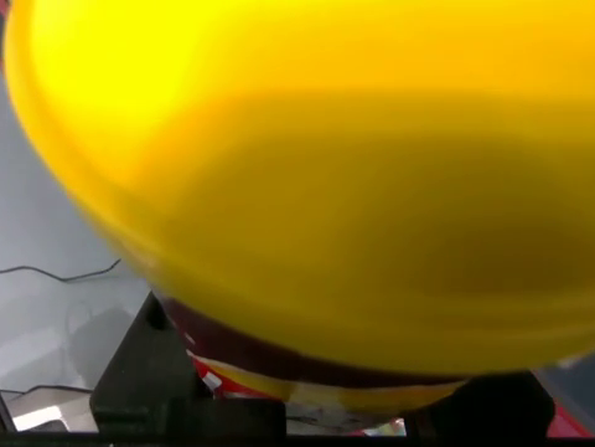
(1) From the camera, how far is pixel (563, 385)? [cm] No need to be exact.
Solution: 32 centimeters
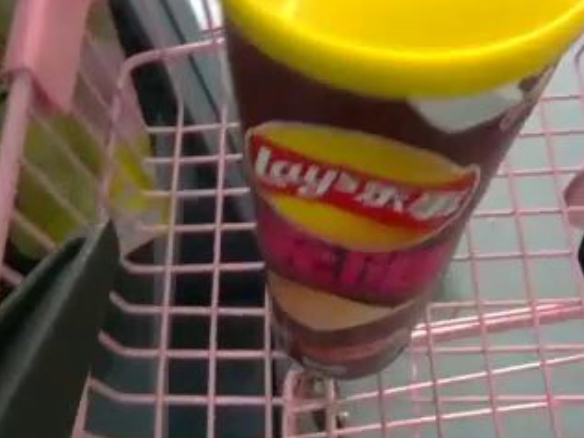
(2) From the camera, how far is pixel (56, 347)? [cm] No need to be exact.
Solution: 9 centimeters
